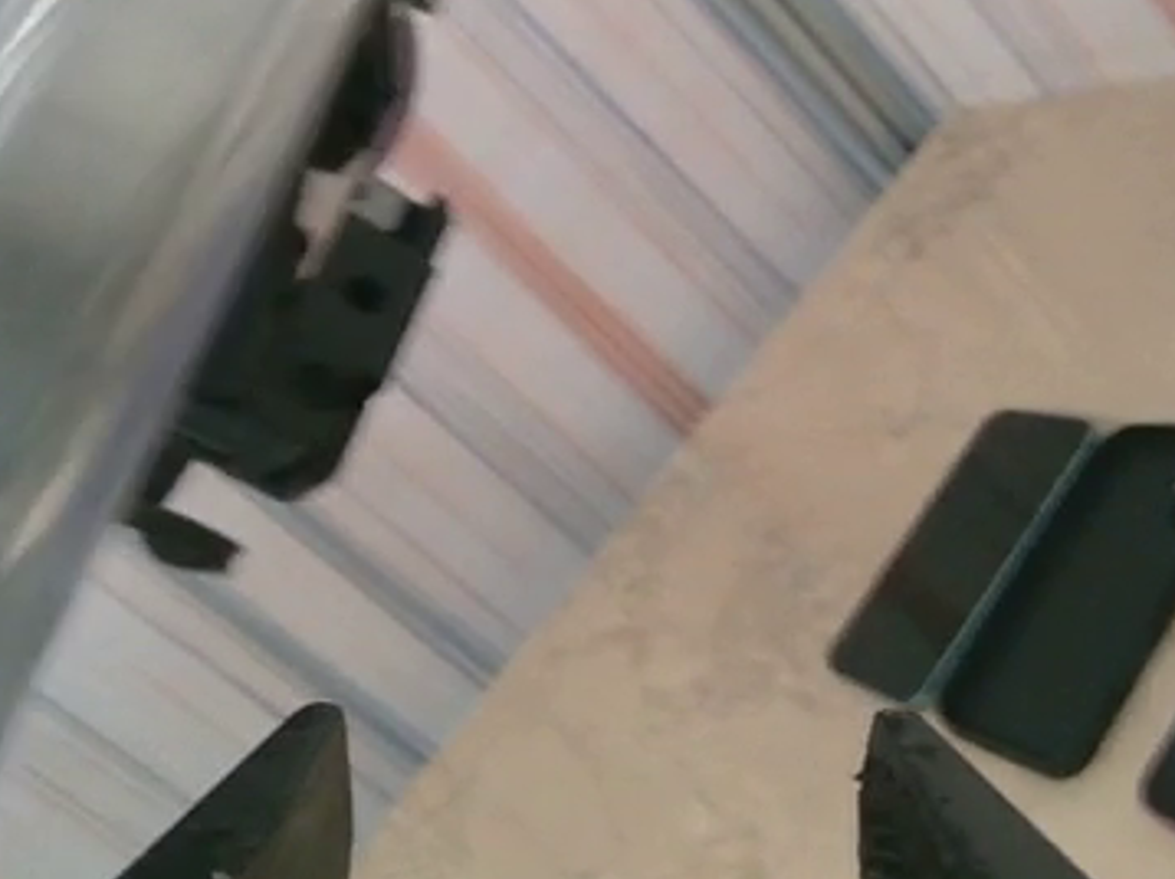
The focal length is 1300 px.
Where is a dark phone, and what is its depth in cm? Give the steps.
Position in the image: (930, 598)
Opposite edges: (871, 686), (1053, 413)
Span in the image = sqrt((1053 - 871)^2 + (686 - 413)^2) = 328 px
Physical span: about 14.5 cm
Depth = focal length * physical span / span in the image = 1300 * 14.5 / 328 = 57.5 cm
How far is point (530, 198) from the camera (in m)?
0.87
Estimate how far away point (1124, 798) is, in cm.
42.2
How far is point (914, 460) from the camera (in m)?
0.64
